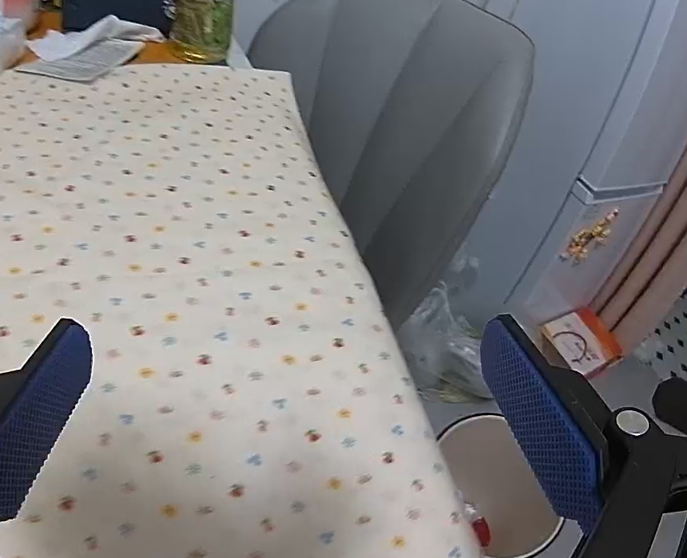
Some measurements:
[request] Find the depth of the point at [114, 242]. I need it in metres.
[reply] 0.338 metres
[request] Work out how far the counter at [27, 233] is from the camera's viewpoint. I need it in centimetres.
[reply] 31.4 centimetres
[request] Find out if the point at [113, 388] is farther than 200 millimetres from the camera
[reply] yes
